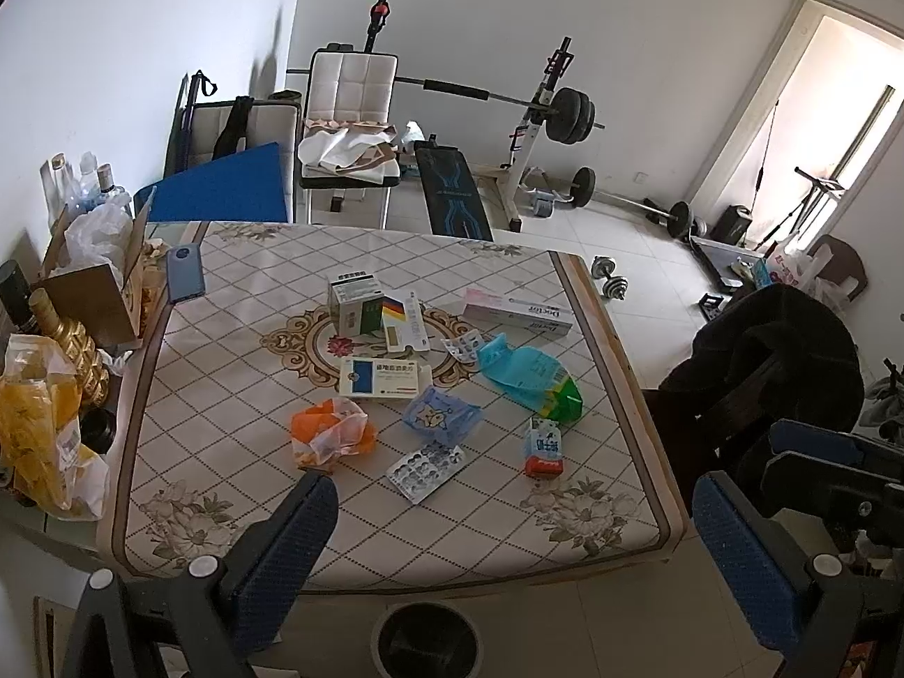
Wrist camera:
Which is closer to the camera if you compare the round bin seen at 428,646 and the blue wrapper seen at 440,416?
the blue wrapper

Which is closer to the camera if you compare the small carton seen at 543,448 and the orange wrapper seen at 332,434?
the orange wrapper

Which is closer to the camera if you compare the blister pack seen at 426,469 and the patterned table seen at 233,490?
the patterned table

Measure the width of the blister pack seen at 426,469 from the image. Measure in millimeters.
approx. 60 millimeters

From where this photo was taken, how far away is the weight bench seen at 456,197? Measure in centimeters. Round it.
approx. 212 centimeters

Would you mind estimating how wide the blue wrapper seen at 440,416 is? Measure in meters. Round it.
approx. 0.07 meters

